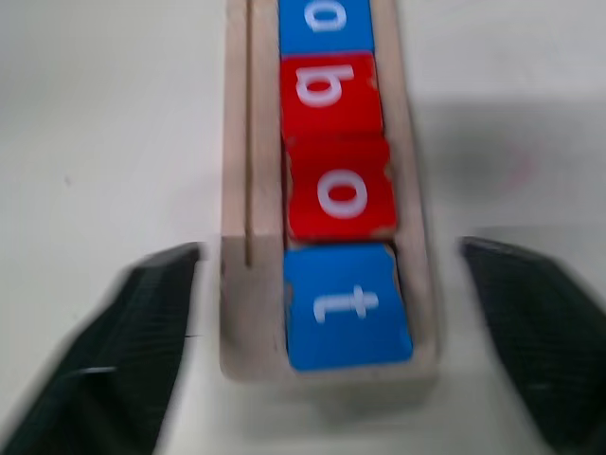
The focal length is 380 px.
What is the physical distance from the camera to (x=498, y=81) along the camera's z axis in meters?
0.13

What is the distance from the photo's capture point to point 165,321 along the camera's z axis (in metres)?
0.08

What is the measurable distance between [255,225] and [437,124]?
6.9 centimetres

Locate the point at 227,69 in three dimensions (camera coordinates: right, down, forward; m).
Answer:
(-0.023, -0.052, 0.123)

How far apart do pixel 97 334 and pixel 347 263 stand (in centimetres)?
5.7

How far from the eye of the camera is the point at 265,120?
0.382 feet

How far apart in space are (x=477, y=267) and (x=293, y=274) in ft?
0.15

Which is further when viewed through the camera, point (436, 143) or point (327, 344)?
point (436, 143)

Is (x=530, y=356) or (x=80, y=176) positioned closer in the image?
(x=530, y=356)

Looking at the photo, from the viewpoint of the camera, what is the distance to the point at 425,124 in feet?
0.40

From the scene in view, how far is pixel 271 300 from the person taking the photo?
0.10 metres

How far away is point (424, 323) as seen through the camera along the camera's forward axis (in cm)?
10.0

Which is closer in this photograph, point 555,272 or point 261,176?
point 555,272

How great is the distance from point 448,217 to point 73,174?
0.405 ft

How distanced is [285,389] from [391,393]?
29 millimetres

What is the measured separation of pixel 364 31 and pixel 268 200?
0.202ft

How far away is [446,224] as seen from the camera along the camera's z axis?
0.370ft

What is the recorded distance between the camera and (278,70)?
0.12 metres

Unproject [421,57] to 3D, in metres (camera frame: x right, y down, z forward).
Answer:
(0.043, -0.059, 0.129)

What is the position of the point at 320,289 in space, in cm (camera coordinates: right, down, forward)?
(0.6, 1.5, 9.2)

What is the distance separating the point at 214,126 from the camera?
0.13 m
